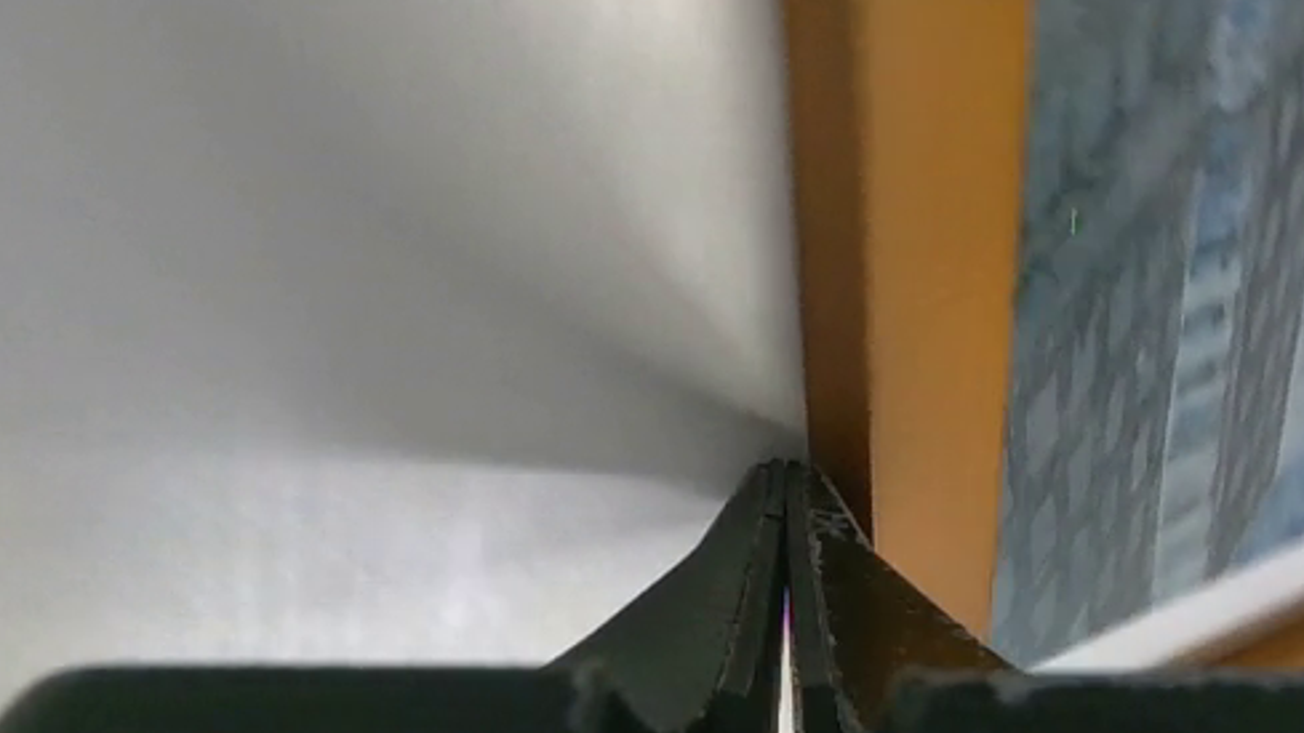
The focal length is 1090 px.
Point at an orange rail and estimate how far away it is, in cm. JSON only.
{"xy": [910, 107], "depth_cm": 11.9}
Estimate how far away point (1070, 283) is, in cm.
15.2
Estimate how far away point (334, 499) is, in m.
0.126
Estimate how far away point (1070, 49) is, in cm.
13.0
